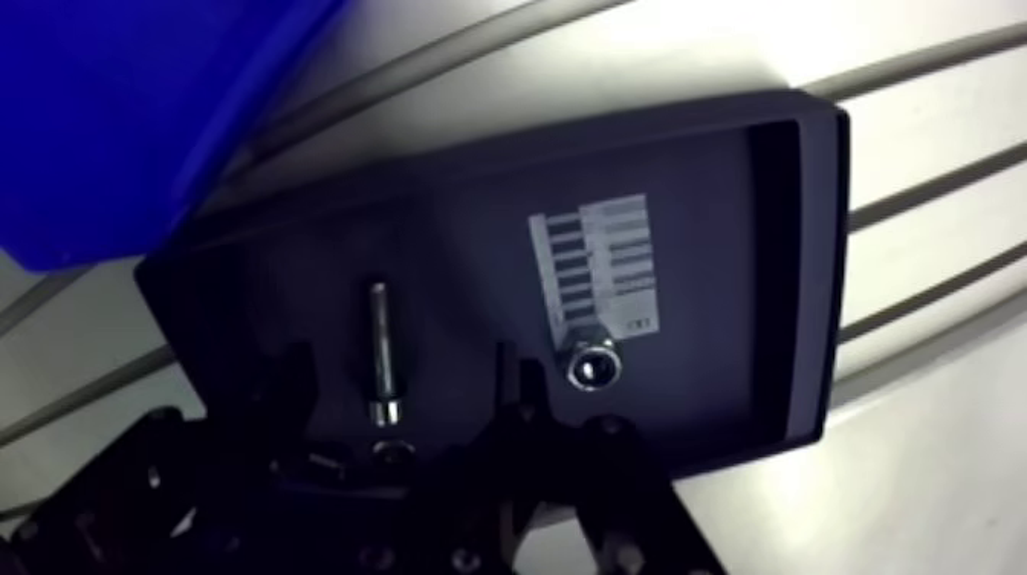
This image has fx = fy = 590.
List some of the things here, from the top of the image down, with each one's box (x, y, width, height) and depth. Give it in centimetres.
1. blue plastic bin: [0, 0, 344, 271]; 14.8 cm
2. black plastic tray: [138, 92, 710, 384]; 17.0 cm

